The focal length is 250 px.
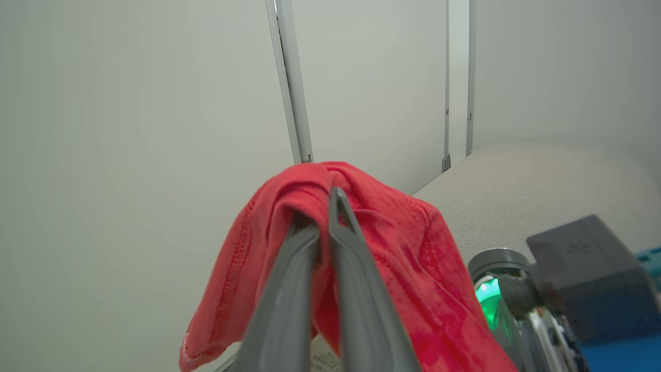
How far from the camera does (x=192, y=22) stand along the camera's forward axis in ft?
1.583

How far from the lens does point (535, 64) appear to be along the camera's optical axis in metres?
1.110

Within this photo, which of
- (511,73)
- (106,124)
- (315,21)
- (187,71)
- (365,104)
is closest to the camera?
(106,124)

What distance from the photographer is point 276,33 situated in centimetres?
61.9

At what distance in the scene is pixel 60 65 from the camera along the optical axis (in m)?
0.358

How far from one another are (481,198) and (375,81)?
55.7 centimetres

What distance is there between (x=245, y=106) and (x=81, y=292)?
46.0 cm

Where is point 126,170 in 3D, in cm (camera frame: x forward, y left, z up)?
(43.8, 35.6, 1.3)

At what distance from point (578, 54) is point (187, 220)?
4.976 ft

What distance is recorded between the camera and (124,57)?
41.5 cm

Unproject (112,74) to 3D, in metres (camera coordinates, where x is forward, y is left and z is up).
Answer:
(0.406, 0.357, 0.171)

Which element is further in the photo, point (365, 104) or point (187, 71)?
point (365, 104)

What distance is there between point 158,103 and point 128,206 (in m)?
0.196

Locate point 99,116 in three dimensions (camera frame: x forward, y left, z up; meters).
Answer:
(0.402, 0.373, 0.100)

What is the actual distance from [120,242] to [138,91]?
27.1cm

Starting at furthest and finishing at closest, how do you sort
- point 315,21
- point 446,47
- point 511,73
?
point 446,47
point 511,73
point 315,21

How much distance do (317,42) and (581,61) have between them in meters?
1.106

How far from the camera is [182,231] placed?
518 mm

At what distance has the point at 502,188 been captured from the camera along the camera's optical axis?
2.149 feet

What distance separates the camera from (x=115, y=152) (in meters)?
0.423

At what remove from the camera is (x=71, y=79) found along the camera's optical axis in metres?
0.370

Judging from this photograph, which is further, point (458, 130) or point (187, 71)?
point (458, 130)

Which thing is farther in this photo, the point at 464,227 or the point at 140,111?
the point at 464,227
